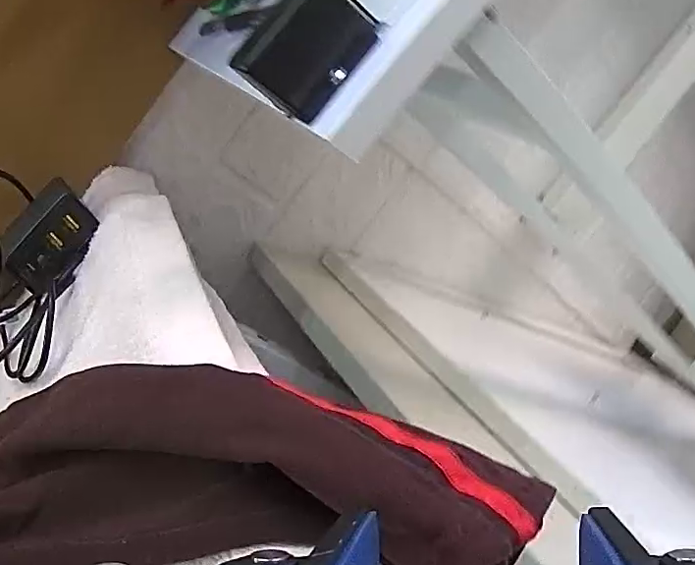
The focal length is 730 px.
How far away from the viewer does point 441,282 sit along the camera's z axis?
692mm

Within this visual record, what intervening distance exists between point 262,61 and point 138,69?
290 millimetres

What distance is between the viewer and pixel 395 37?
0.242 metres

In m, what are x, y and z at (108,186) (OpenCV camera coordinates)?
(-0.156, -0.064, 0.457)

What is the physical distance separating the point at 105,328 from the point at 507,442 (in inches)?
9.09

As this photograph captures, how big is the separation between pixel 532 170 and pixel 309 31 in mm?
394

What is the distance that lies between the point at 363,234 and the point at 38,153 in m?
0.283

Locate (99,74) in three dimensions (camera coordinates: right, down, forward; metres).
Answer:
(-0.179, -0.149, 0.486)

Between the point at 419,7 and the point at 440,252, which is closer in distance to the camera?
the point at 419,7

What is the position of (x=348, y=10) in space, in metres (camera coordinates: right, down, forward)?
(-0.002, -0.096, 0.245)

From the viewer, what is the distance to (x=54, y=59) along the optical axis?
0.470 meters

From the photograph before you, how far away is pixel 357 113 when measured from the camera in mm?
239

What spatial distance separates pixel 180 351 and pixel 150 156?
29.8cm

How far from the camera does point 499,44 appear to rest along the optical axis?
0.286 m

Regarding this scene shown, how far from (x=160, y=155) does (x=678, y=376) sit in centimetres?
63.8

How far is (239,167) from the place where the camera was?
1.845 feet

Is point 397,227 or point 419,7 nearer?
point 419,7

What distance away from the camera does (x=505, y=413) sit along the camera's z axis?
418mm

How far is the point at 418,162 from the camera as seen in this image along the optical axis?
62.5cm

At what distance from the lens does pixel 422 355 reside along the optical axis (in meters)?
0.481
